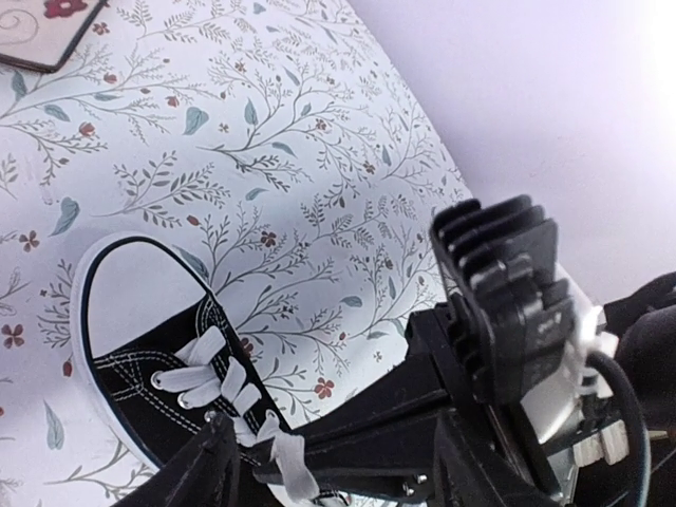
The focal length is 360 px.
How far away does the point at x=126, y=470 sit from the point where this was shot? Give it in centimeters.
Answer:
Close to 15.0 centimeters.
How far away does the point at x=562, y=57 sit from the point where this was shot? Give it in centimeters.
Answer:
Close to 45.6 centimeters.
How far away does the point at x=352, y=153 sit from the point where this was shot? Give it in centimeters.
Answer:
Close to 39.3 centimeters.
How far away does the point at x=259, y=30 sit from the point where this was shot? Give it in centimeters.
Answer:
Close to 36.1 centimeters.
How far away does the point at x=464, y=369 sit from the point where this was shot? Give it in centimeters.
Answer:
Close to 12.8 centimeters.
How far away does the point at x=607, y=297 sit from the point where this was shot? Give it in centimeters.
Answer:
Close to 58.3 centimeters.
